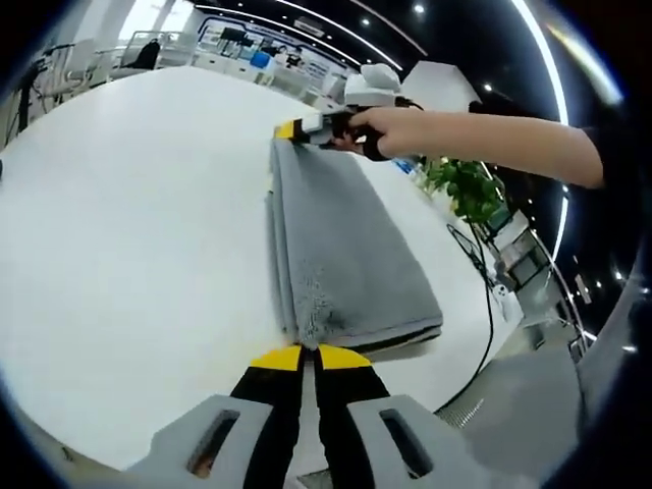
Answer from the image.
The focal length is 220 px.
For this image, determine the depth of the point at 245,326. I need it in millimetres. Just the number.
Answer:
118
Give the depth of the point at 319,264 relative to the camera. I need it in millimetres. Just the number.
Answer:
154
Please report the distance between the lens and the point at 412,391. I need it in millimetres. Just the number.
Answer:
145
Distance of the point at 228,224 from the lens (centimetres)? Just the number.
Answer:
16.3
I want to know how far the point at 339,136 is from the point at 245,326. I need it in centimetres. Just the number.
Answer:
25.6
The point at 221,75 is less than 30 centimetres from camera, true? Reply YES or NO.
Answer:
NO
